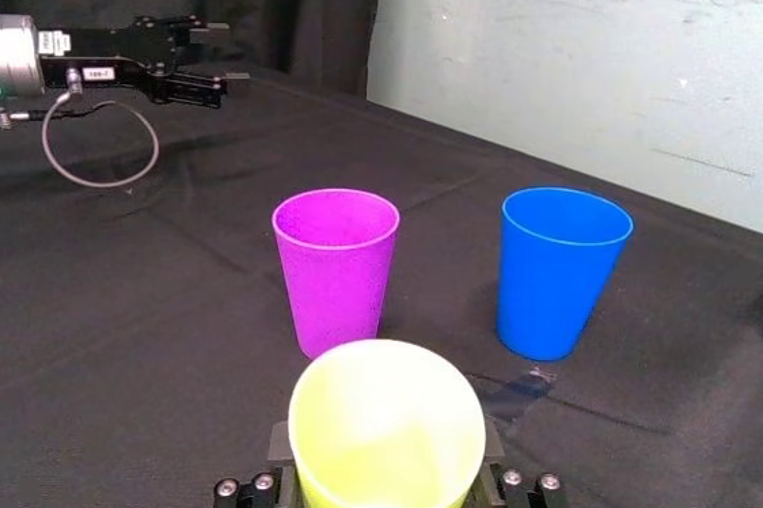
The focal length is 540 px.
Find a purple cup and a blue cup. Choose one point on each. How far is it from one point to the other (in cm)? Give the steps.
Purple cup: pixel (336, 234), depth ≈ 30.6 cm
Blue cup: pixel (541, 315), depth ≈ 28.0 cm
Gap in the image plane ≈ 11.7 cm
Depth gap = 30.6 - 28.0 = 2.6 cm
Straight-line distance = √(gap in the image plane² + depth gap²) = √(11.7² + 2.6²) = 12.0 cm
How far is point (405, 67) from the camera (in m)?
1.000
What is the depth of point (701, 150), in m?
0.656
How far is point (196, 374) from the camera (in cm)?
29.1
